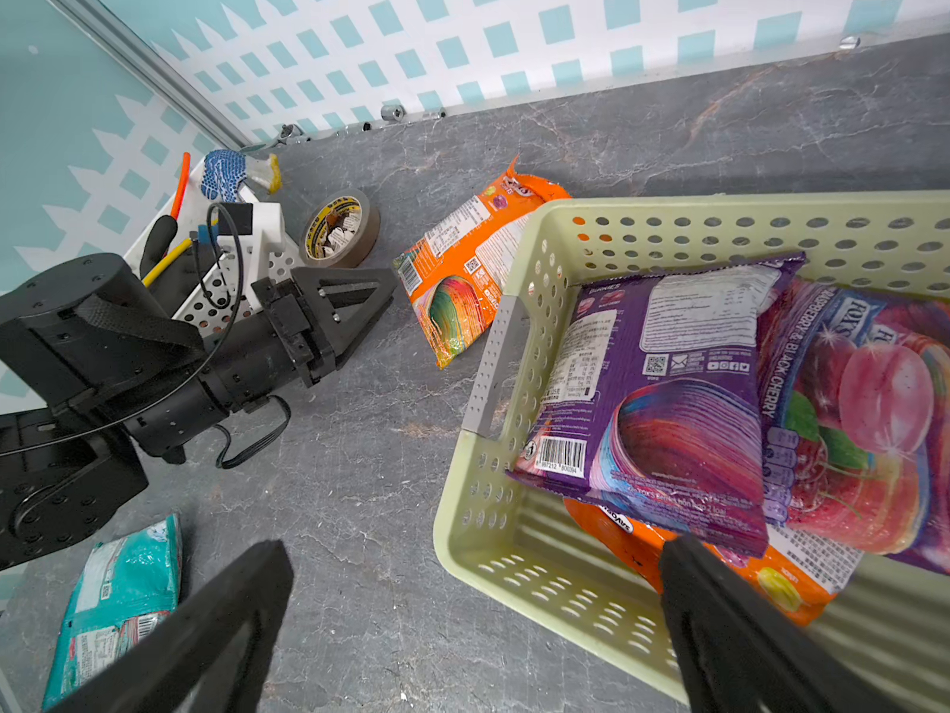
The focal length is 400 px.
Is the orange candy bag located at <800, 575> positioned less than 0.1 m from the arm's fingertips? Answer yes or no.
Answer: no
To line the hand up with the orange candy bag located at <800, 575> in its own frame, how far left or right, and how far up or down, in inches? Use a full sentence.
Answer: In the gripper's frame, pointing the fingers straight at the orange candy bag located at <800, 575> calls for a shift of 5.9 in to the right and 3.3 in down.
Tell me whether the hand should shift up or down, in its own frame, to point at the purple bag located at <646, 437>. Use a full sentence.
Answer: For pointing at the purple bag located at <646, 437>, the required vertical shift in the gripper frame is down.
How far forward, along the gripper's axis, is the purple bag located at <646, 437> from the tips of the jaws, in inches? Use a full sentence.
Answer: Only counting the approach direction, the purple bag located at <646, 437> is forward of the fingertip plane by 3.8 in.
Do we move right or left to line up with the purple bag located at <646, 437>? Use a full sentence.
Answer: To bring the tool in line with the purple bag located at <646, 437>, nudge it right.
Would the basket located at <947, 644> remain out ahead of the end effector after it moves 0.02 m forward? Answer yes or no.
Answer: yes
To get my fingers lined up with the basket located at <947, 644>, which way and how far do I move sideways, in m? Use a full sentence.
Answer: Centering the tool tip on the basket located at <947, 644> calls for a sideways translation of 0.209 m to the right.
